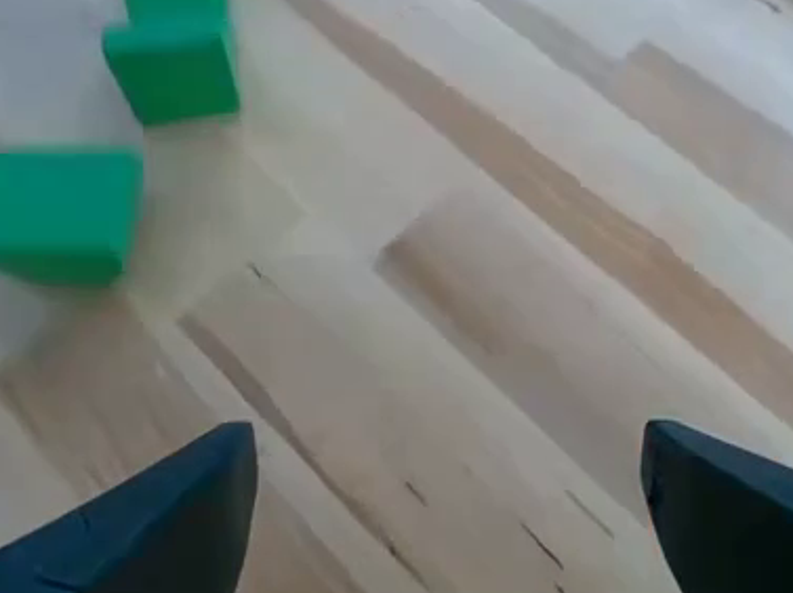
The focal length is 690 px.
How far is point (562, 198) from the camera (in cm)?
18.8
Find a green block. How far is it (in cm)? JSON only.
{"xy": [49, 232], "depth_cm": 15.9}
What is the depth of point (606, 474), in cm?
16.2
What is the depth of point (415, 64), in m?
0.20
